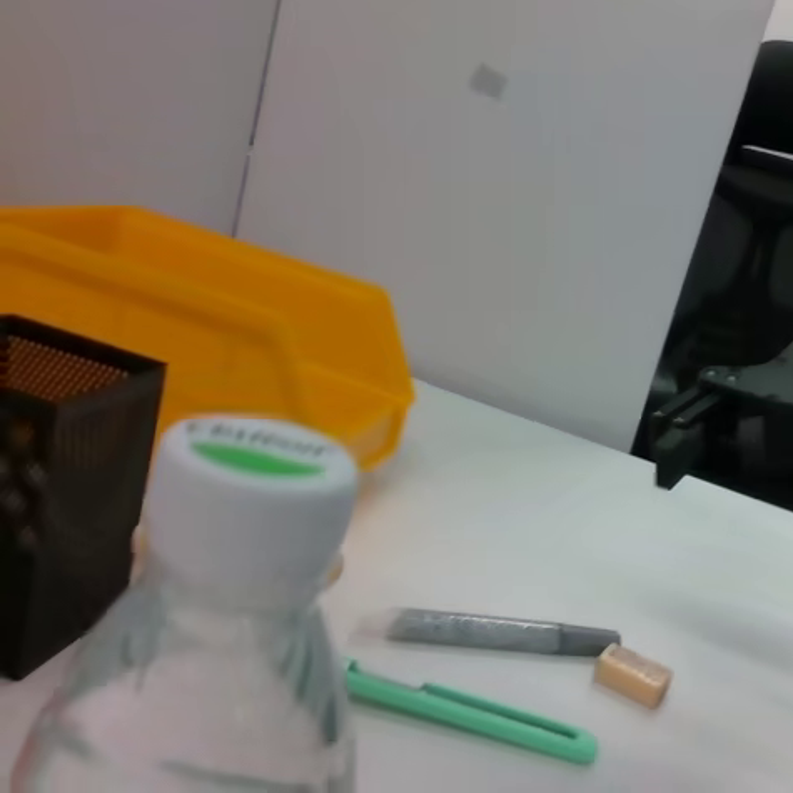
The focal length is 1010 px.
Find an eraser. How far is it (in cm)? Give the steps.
Pixel: (635, 673)
Opposite edges: (597, 658), (664, 692)
Size in pixels = sqrt((664 - 597)**2 + (692 - 658)**2) = 75 px
True size ~ 3.3 cm
Distance from the camera = focal length * true size / size in pixels = 1010 * 3.3 / 75 = 44.4 cm
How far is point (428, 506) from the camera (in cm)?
61.9
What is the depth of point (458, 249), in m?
0.871
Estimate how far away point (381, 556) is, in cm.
53.8
